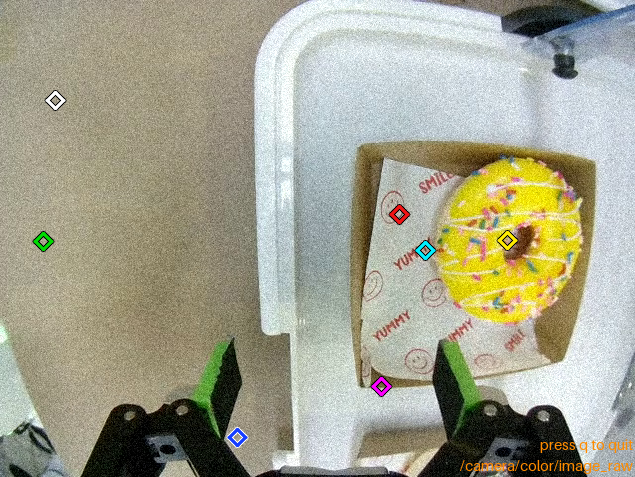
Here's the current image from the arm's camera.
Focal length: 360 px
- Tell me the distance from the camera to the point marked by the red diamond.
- 191 millimetres
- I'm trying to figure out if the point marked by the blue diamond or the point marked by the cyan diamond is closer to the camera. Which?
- the point marked by the cyan diamond
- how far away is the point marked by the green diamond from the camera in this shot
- 209 millimetres
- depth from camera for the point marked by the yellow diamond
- 167 millimetres
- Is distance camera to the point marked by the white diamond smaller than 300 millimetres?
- yes
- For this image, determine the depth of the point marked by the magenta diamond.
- 191 millimetres
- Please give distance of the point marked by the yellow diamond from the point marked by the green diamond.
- 296 millimetres
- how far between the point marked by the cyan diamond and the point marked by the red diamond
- 26 millimetres
